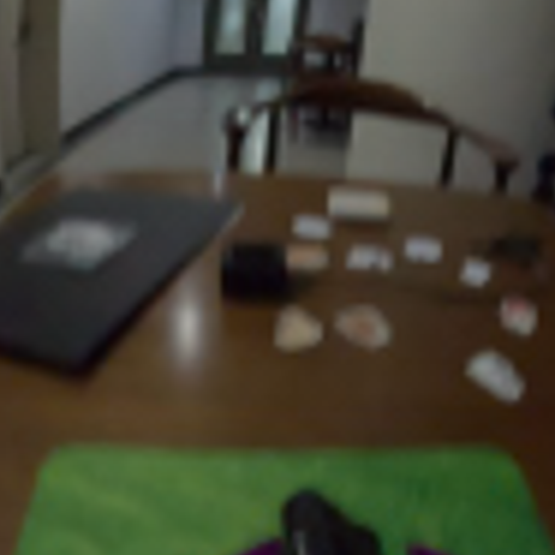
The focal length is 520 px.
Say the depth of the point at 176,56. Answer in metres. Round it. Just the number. 6.36
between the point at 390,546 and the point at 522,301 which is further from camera point at 522,301
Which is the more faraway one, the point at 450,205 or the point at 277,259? point at 450,205
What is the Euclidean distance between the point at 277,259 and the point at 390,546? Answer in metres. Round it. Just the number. 0.24
